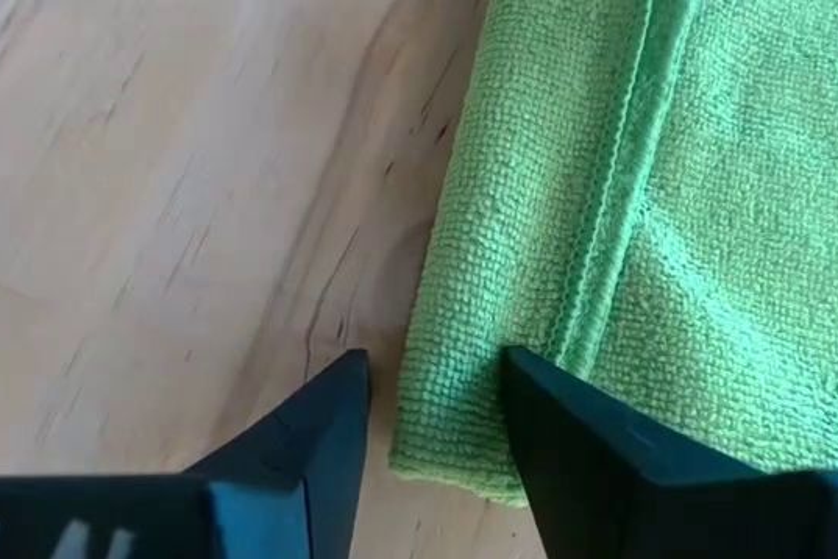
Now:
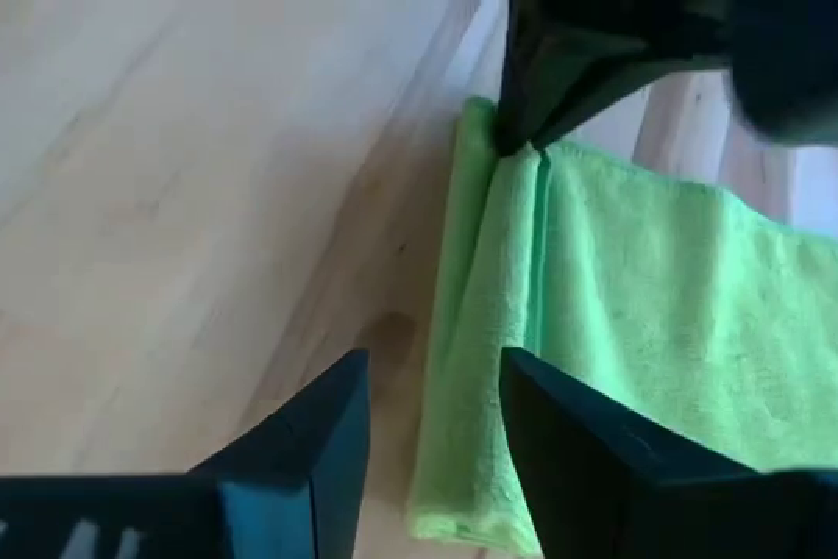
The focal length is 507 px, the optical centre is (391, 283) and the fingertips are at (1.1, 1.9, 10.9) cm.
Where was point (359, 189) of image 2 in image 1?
[375, 60]
